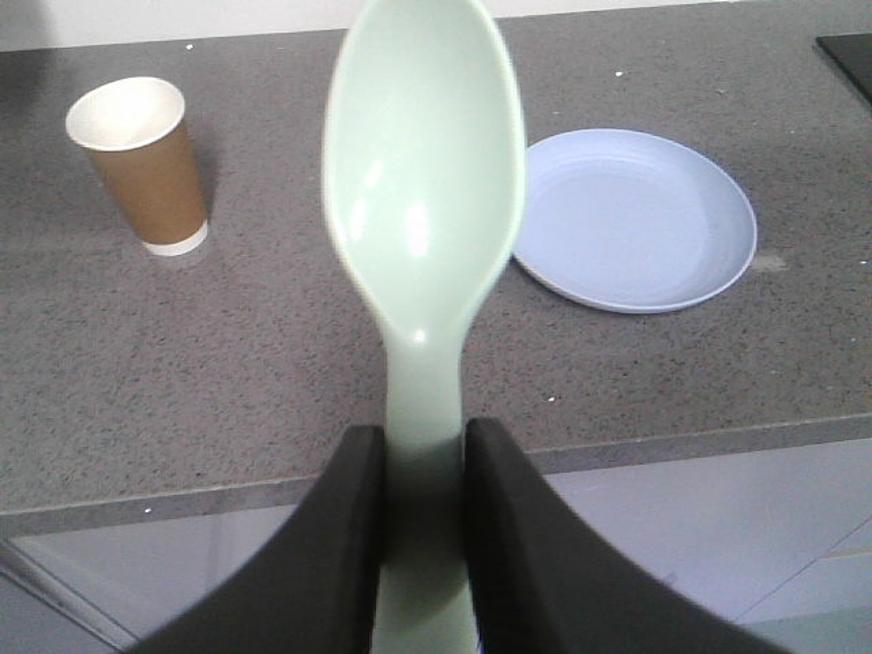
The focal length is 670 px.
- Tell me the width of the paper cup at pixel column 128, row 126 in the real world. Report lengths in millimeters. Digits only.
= 74
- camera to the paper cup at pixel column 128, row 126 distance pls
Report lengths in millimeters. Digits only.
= 578
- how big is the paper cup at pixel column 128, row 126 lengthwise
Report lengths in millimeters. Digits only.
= 145
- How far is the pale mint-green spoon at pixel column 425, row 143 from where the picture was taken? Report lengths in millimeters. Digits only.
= 138
